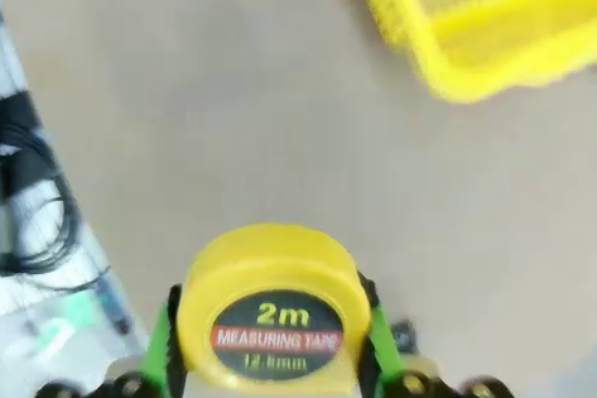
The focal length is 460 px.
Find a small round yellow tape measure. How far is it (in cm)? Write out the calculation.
Pixel: (273, 316)
Edge pixels: (179, 308), (369, 308)
Apparent size = 369 - 179 = 190 px
True size ~ 5.0 cm
Distance from the camera = focal length * true size / apparent size = 460 * 5.0 / 190 = 12.1 cm
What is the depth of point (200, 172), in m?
0.452
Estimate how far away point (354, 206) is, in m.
0.456
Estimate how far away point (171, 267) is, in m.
0.476
